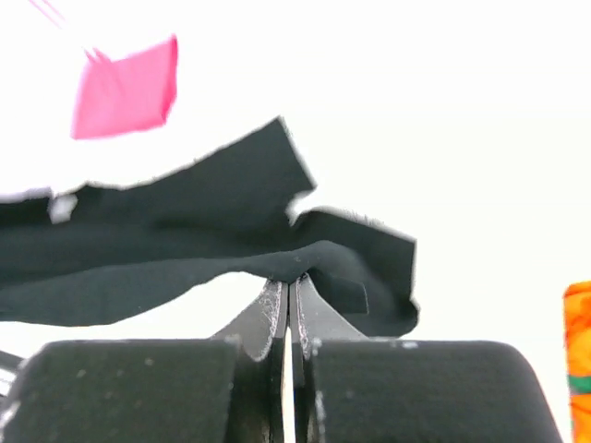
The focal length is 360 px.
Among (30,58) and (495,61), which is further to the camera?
(30,58)

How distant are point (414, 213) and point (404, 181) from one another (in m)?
0.06

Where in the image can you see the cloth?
(185, 249)

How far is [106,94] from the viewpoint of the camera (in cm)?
74.0

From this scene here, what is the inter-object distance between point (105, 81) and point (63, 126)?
18.1 cm

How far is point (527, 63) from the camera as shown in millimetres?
559

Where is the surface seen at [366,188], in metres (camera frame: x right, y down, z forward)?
(0.114, -0.053, 0.571)

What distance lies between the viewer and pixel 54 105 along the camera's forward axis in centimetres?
81.5

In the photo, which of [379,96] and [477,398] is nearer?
[477,398]

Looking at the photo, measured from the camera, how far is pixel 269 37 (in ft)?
2.40

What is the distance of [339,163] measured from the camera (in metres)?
0.60

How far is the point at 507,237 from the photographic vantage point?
0.49 metres

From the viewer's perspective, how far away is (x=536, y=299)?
45.8 cm

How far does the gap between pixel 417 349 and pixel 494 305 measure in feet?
1.69

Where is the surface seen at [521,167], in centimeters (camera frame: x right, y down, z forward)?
(32.7, -7.9, 51.3)

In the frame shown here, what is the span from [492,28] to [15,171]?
95.9 centimetres

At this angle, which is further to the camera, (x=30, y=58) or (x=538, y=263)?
(x=30, y=58)

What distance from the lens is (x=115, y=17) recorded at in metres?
0.77
